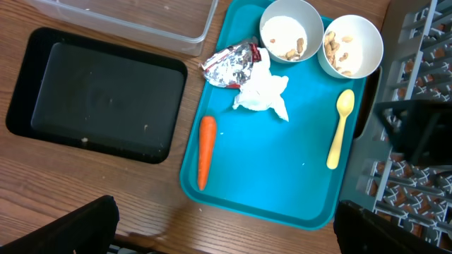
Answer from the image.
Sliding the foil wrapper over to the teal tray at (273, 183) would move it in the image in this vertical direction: down.
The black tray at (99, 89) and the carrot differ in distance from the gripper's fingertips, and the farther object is the black tray.
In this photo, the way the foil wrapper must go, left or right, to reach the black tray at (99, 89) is left.
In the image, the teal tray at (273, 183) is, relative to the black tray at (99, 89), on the right.
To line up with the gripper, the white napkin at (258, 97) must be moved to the left in this image.
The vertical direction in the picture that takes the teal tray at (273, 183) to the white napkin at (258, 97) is up.
